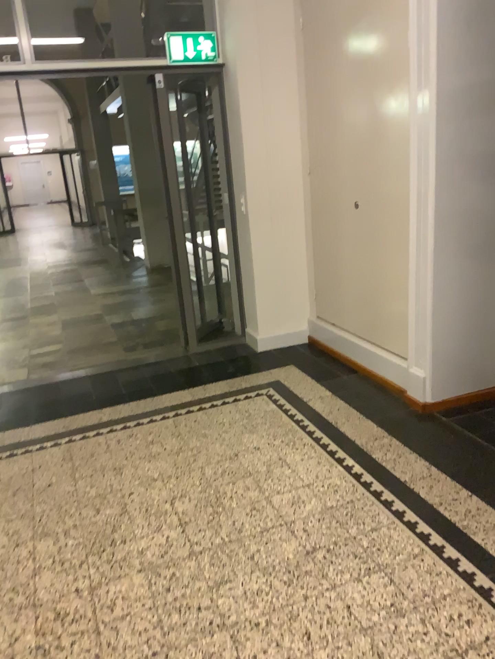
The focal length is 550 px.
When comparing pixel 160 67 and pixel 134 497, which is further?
pixel 160 67

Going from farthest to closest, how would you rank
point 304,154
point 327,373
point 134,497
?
point 304,154
point 327,373
point 134,497

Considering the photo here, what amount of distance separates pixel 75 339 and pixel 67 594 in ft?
10.4

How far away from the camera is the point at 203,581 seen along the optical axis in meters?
2.02

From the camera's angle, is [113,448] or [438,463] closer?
[438,463]

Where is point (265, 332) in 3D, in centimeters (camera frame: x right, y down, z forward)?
(15, 8, 441)

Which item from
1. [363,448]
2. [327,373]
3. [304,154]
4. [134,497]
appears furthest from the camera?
[304,154]

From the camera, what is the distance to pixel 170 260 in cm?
436

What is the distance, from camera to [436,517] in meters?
2.25

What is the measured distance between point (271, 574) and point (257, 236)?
2650mm

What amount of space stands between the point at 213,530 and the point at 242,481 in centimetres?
37

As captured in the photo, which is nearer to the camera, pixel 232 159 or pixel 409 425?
pixel 409 425

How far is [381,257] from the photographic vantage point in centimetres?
335

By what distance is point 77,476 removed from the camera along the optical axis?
2.80m

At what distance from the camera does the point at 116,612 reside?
6.29 feet

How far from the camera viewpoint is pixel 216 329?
4.82 meters

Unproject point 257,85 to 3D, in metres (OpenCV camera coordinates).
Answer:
(0.08, -1.67, 3.85)

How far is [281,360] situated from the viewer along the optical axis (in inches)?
165

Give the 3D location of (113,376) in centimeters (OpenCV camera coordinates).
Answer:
(-100, 40, 413)

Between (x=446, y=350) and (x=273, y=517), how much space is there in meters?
1.40

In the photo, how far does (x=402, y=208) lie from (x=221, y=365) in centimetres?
182

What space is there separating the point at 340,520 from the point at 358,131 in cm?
227

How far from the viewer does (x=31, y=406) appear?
12.2 ft
